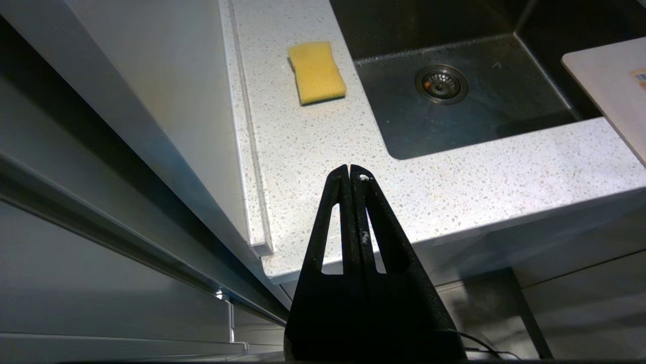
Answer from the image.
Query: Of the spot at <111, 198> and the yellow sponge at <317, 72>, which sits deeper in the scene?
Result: the yellow sponge at <317, 72>
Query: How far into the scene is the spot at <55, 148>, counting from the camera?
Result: about 5.4 in
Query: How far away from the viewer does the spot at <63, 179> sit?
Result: about 5.4 in
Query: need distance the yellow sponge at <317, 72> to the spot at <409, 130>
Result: about 12.7 in
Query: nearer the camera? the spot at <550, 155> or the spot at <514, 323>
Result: the spot at <550, 155>
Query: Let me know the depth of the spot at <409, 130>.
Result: about 27.0 in
